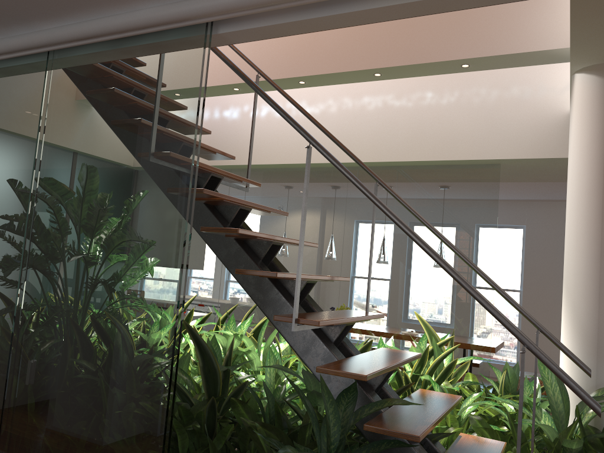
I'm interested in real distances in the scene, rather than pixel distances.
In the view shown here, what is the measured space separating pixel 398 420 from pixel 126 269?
3.89 feet

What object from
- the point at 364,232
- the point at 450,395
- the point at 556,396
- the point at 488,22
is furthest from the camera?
the point at 364,232

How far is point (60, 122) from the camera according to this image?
2.35 metres

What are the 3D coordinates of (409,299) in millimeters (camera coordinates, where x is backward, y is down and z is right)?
(-4038, 567, 826)

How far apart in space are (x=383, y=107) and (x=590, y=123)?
170 centimetres

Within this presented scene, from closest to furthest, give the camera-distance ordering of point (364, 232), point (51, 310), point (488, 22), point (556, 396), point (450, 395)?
point (51, 310), point (450, 395), point (556, 396), point (488, 22), point (364, 232)

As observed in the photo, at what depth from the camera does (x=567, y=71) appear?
3.57 meters

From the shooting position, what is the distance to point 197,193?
7.46 feet

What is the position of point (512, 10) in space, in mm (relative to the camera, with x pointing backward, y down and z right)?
(-3037, -1255, 1221)

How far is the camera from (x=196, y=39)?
204 centimetres

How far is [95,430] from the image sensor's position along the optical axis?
2.05m

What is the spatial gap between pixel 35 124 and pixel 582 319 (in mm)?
2837

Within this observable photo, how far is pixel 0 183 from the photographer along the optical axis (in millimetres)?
2501

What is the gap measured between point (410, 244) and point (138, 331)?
2.56m

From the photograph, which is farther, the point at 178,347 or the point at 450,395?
the point at 450,395

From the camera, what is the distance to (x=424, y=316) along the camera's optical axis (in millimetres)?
3968

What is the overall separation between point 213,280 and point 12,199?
8.48ft

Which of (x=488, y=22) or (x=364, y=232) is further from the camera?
(x=364, y=232)

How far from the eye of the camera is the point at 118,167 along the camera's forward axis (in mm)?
2154

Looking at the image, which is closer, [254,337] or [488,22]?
[488,22]

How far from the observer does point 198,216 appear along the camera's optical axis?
2.57 metres

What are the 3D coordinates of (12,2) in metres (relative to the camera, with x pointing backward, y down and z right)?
(-2.12, -0.91, -1.17)

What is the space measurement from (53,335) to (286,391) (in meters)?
1.26
